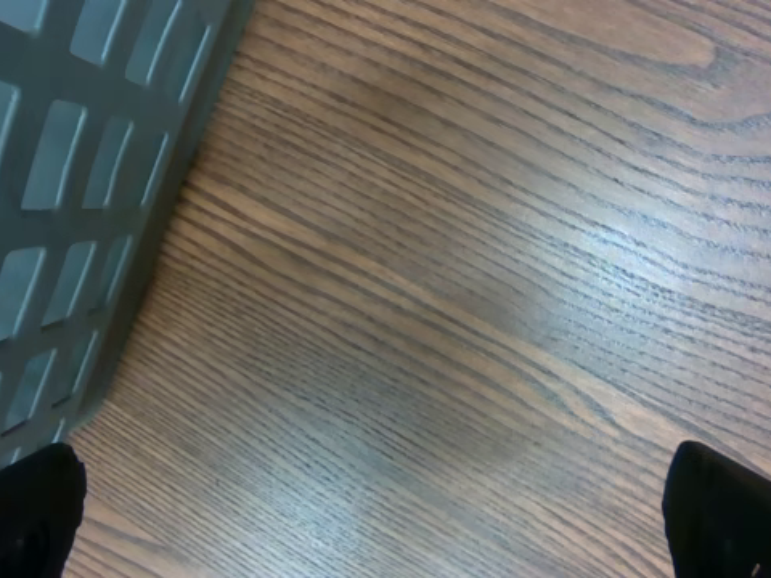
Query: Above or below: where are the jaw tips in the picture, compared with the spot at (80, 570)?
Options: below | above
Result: above
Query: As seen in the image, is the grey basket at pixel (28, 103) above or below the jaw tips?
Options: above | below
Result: above
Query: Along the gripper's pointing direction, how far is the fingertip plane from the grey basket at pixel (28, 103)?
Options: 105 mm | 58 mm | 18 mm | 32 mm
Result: 58 mm
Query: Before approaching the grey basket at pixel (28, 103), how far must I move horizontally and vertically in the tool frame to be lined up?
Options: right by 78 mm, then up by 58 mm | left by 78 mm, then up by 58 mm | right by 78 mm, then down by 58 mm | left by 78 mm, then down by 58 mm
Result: left by 78 mm, then up by 58 mm
